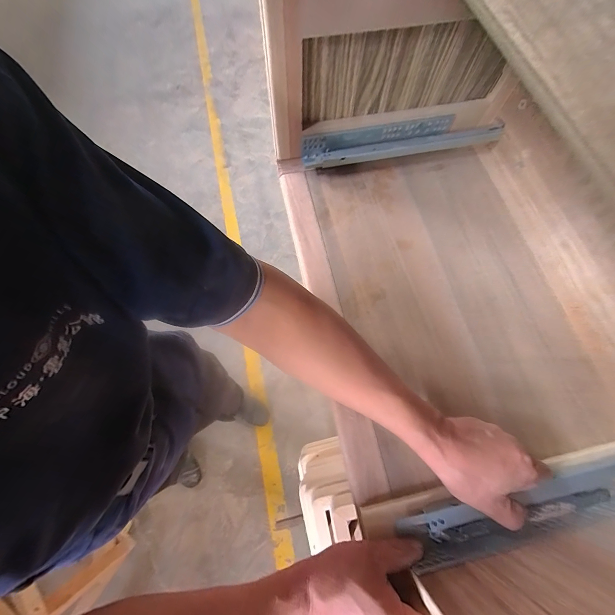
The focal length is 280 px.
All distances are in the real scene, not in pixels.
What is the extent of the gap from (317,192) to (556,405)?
473 millimetres

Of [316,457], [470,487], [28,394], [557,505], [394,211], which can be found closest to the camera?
[28,394]

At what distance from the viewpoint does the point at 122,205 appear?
0.620ft

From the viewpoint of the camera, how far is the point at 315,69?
37.9 cm

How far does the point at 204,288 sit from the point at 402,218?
37.4 centimetres

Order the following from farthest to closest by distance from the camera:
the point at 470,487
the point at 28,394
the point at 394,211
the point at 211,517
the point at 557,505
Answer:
the point at 211,517 > the point at 394,211 > the point at 557,505 > the point at 470,487 > the point at 28,394

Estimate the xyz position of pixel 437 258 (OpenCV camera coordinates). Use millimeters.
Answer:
(209, -79, 449)

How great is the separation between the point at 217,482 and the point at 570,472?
4.241 ft

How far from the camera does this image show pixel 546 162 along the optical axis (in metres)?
0.443

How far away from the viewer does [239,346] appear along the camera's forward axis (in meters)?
1.397

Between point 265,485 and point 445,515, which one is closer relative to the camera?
point 445,515

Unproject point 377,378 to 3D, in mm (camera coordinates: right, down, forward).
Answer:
(72, 72, 288)

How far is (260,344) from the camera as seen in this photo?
287 millimetres

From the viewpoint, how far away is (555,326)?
41.9 centimetres

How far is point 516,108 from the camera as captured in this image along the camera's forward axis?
0.473 meters

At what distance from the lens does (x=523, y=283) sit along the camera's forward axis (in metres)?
0.444

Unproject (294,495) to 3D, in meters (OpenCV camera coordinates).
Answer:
(-0.057, 0.803, 1.196)

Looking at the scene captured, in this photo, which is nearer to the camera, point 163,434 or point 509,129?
point 163,434

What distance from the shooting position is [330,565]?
27.2cm

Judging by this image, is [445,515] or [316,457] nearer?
[445,515]

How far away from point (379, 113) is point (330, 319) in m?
0.392

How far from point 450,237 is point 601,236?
0.604 ft

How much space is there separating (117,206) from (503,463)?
1.301 feet
